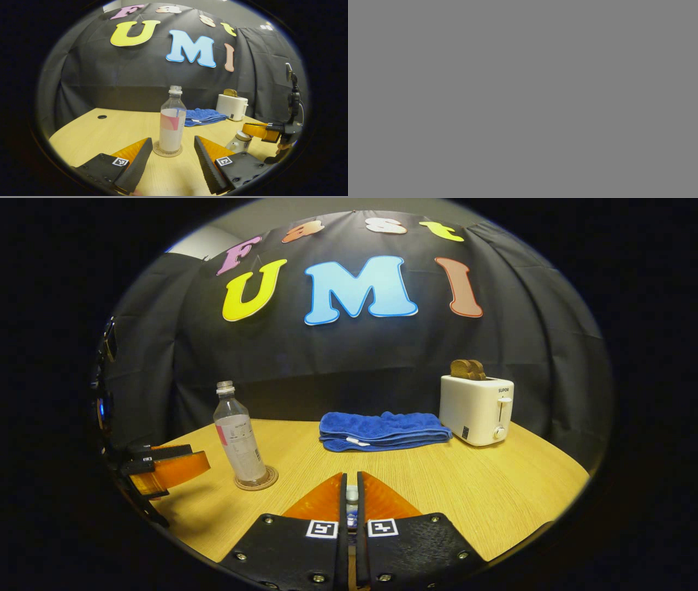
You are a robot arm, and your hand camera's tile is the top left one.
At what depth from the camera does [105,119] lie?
0.38 meters

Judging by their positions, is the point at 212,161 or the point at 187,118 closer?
the point at 212,161

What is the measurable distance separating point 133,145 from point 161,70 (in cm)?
51.9

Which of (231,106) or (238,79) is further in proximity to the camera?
(238,79)

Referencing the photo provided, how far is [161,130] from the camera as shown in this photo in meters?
0.22

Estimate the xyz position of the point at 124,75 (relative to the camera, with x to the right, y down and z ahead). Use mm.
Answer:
(-304, -155, 484)

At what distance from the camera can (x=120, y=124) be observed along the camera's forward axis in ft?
1.19

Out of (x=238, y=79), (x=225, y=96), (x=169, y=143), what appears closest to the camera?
(x=169, y=143)

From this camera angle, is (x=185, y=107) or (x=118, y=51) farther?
(x=118, y=51)

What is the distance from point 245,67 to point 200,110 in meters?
0.81

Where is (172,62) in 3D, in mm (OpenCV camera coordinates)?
(-7, -263, 553)

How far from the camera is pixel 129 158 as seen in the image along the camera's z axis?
0.07 metres

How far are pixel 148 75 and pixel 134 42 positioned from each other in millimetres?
292

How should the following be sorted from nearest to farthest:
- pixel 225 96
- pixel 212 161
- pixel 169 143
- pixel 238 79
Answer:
pixel 212 161 → pixel 169 143 → pixel 225 96 → pixel 238 79

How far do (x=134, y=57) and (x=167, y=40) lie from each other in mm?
263

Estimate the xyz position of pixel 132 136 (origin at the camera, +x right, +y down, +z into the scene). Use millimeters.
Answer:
(-157, 165, 287)

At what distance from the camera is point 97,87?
1.442 ft

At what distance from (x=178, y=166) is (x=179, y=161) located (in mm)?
23

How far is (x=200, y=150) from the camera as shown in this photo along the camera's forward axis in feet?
0.33

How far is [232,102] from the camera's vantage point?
0.53 metres

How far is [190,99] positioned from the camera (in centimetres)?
62.6

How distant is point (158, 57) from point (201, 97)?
1.416 feet

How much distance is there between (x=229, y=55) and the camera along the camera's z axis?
637mm
